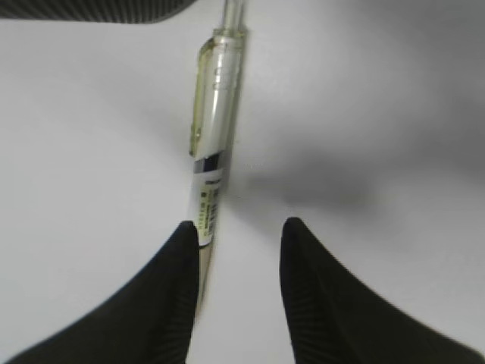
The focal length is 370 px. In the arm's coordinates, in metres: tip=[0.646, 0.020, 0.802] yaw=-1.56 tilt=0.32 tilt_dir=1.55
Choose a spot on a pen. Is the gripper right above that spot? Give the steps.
Pen: pixel (214, 145)
Spot straight below the gripper: (258, 210)
Error right in the picture ≈ -0.017 m
Error up in the picture ≈ 0.026 m
Picture right, in the arm's axes = (cos(yaw), sin(yaw)) = (cos(-1.56), sin(-1.56)) = (0.011, -1.000)
Picture up, in the arm's axes = (-sin(yaw), cos(yaw)) = (1.000, 0.011)
Move = error right × picture right + error up × picture up = -0.017 × (0.011, -1.000) + 0.026 × (1.000, 0.011) = (0.026, 0.017) m
Goal = tip + move = (0.646, 0.020) + (0.026, 0.017) = (0.672, 0.037) m
Length of the move = √(0.026² + 0.017²) = 0.031 m
Lined up (within 0.02 m)? 0.031 ≥ 0.02, so no
